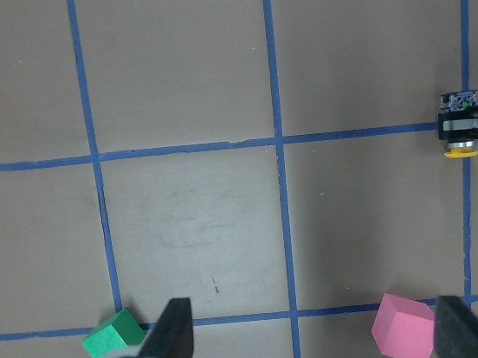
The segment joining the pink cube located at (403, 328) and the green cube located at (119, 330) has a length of thirty-six centimetres.
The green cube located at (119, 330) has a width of four centimetres.
